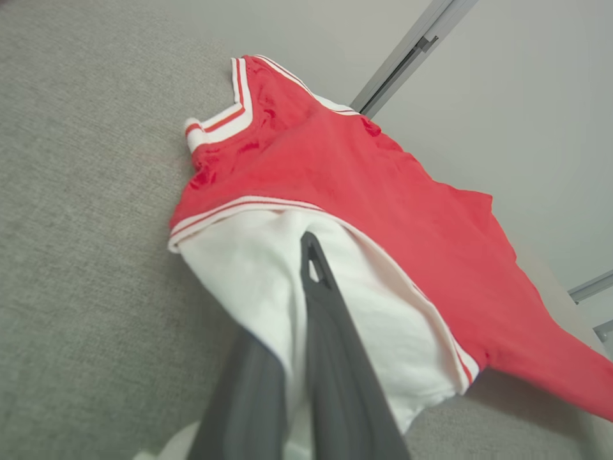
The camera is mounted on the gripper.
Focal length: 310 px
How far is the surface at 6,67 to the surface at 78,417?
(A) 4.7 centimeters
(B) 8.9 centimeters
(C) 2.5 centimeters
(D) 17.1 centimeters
D
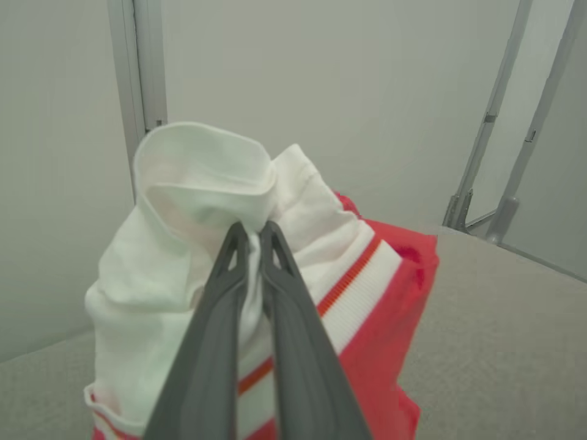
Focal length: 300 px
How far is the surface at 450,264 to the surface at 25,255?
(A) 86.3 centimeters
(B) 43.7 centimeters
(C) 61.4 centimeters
C
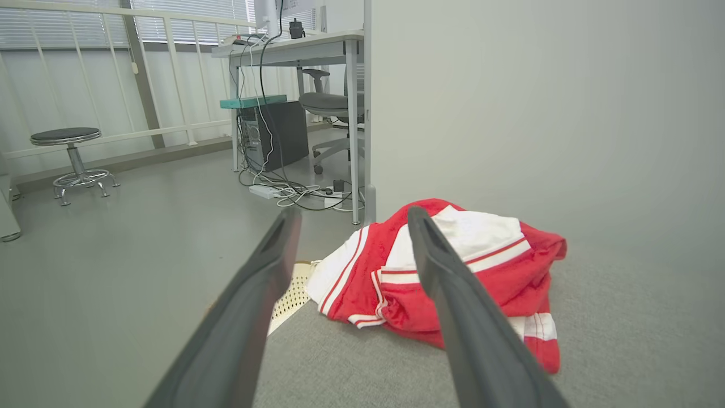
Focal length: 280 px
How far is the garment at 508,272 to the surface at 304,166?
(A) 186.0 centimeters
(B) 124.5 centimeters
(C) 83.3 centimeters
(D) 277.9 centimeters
A
